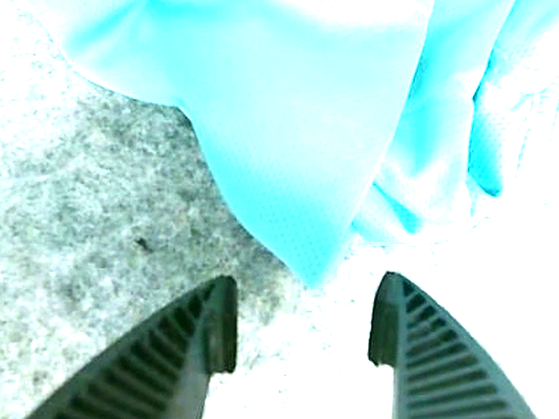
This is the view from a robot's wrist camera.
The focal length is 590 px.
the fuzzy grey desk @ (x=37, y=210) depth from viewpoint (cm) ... 15.2
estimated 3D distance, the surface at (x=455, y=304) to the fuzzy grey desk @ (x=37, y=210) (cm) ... 10.9
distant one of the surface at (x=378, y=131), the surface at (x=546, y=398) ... surface at (x=546, y=398)
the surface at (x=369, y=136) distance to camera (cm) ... 12.2
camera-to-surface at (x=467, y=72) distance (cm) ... 13.5
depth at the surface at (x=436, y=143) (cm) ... 13.5
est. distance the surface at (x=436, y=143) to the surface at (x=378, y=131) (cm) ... 2.0
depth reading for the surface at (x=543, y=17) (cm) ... 13.6
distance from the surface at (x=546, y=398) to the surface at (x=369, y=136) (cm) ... 8.8
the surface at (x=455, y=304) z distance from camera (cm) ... 15.6
